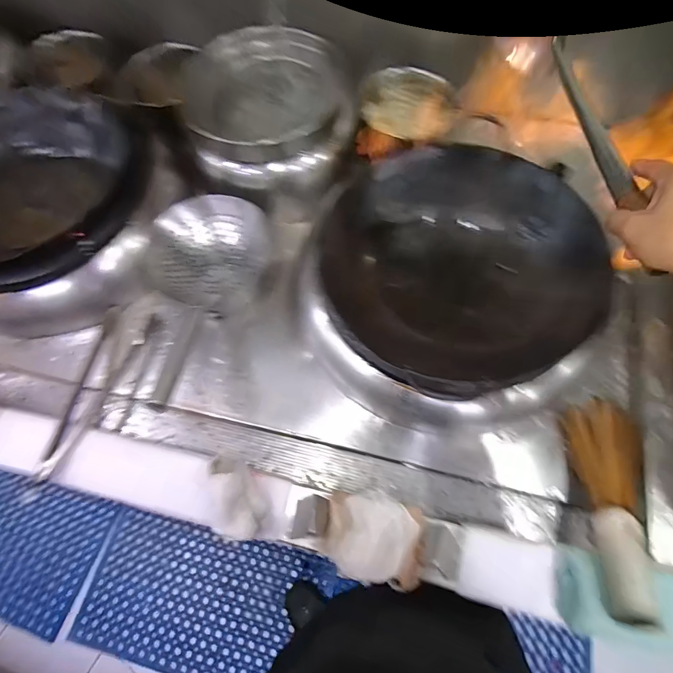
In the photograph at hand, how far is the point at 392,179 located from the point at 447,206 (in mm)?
116

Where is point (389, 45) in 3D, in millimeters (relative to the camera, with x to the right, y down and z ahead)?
(189, -1038, 1441)

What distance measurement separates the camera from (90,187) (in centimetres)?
87.9

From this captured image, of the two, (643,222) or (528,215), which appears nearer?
(643,222)

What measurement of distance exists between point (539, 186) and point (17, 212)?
99.7 cm

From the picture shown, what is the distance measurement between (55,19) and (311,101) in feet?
2.735

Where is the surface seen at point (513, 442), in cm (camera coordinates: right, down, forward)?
(30.1, 18.0, 68.6)

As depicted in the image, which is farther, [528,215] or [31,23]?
[31,23]

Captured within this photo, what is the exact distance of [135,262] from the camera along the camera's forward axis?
818 millimetres

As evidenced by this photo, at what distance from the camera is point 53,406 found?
31.17 inches

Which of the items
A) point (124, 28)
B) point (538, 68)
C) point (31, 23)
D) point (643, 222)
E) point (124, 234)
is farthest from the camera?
point (124, 28)

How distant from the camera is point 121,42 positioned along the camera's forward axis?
1262 millimetres

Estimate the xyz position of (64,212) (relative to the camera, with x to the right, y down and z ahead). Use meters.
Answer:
(-0.583, -0.264, 0.864)

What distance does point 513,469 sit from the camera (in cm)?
68.3

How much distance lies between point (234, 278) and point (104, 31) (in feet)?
3.361

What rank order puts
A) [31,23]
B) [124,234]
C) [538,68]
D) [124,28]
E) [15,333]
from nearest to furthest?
[538,68] < [124,234] < [15,333] < [31,23] < [124,28]

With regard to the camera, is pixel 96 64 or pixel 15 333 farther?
pixel 96 64

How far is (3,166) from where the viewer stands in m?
0.786

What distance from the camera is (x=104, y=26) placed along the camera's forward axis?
1.192 meters

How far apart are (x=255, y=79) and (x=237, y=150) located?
8.38 inches

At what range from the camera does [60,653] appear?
1.245 metres

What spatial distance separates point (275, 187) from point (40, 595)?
1470mm

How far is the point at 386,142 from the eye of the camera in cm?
72.2
